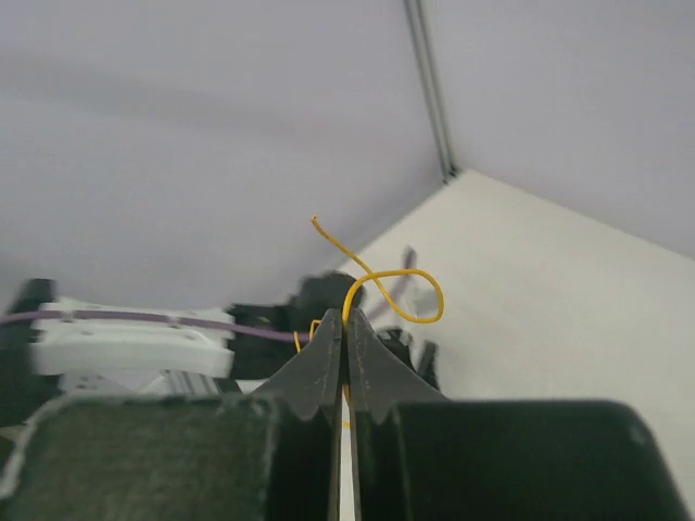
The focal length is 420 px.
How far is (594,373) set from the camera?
595 millimetres

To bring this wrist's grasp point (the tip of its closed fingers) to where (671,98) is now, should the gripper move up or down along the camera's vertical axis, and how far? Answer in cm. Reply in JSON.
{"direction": "up", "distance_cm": 23.4}

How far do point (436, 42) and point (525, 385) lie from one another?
2.149ft

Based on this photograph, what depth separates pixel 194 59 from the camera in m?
0.647

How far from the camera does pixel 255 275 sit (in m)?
0.902

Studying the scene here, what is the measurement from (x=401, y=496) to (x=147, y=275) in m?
0.830

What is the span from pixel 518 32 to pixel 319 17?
0.326 m

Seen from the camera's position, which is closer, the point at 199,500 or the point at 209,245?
the point at 199,500

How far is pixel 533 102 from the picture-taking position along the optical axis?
2.375 feet

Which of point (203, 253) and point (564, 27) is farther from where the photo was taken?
point (203, 253)

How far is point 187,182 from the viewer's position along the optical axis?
73.3cm

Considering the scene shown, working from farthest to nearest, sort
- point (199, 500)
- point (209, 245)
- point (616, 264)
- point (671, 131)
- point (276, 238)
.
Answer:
1. point (276, 238)
2. point (209, 245)
3. point (616, 264)
4. point (671, 131)
5. point (199, 500)

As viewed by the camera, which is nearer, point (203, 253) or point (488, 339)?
point (488, 339)

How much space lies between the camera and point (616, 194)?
0.703 metres

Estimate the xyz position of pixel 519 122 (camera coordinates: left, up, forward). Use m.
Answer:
(-0.316, 0.267, 0.779)

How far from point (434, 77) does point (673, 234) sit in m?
0.529

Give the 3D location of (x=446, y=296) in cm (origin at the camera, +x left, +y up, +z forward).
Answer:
(-17.9, -5.6, 77.3)

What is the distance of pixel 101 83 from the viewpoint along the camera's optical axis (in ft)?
1.967

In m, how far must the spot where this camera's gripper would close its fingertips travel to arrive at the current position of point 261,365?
0.324

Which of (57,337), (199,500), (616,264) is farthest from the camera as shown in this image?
(616,264)

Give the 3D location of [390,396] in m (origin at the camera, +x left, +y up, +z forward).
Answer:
(-0.007, -0.023, 0.076)

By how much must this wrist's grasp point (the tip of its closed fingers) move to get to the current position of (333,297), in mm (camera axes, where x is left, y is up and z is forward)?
(14, -15, 290)

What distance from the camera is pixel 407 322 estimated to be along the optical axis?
76.7 cm

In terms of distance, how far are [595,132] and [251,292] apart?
0.704 m

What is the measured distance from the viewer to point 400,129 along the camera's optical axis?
922 mm

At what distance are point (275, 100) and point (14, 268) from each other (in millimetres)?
499

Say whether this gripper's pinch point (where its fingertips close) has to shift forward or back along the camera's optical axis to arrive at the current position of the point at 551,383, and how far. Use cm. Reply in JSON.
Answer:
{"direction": "forward", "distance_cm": 45.0}
